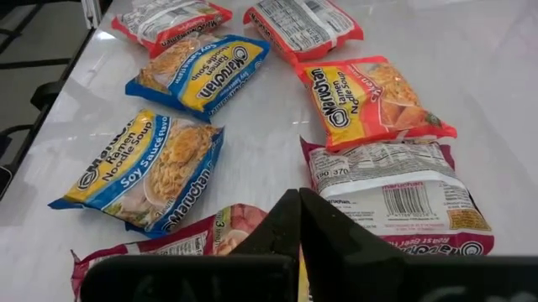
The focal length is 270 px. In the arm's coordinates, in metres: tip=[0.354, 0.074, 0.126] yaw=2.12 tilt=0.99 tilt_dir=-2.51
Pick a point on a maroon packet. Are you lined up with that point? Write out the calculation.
Maroon packet: at (244, 222)
Going straight down, the gripper lands at: (302, 272)
Offset right in the picture ~ -0.037 m
Offset up in the picture ~ 0.019 m
Picture right, in the arm's axes = (cos(yaw), sin(yaw)) = (cos(2.12), sin(2.12)) = (-0.522, 0.853)
Picture up, in the arm's axes = (-sin(yaw), cos(yaw)) = (-0.853, -0.522)
Move = offset right * picture right + offset up * picture up = -0.037 * (-0.522, 0.853) + 0.019 * (-0.853, -0.522) = (0.003, -0.041) m
Target = tip + move = (0.354, 0.074) + (0.003, -0.041) = (0.357, 0.033) m
Length of the move = sqrt(0.003**2 + (-0.041)**2) = 0.041 m
Lined up (within 0.02 m)? 0.041 >= 0.02, so no
